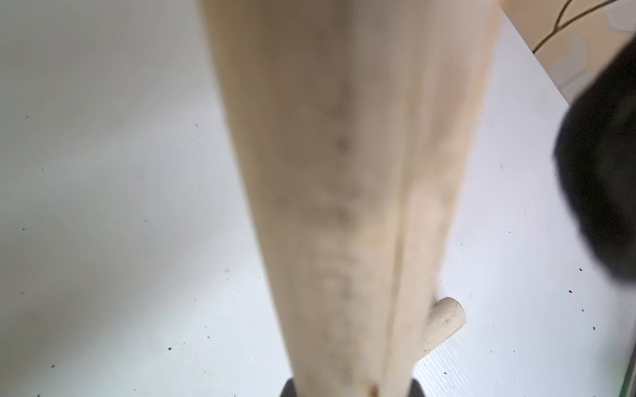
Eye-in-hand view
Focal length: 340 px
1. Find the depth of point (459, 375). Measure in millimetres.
About 252 millimetres.
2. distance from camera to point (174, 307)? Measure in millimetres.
About 207 millimetres.
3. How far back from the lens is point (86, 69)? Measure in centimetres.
About 23.5 centimetres.
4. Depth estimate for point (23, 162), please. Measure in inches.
About 8.1 inches.
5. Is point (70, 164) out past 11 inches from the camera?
No.
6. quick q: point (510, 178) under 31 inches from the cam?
Yes.
